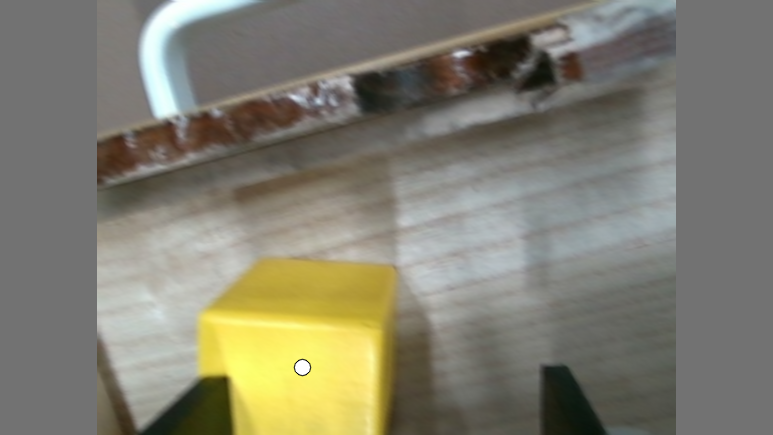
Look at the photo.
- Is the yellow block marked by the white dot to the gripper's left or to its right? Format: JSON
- {"result": "left"}
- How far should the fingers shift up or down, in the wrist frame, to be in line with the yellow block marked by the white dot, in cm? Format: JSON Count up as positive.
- {"up_cm": 1.4}
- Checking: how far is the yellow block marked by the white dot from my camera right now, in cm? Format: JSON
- {"result_cm": 14.0}
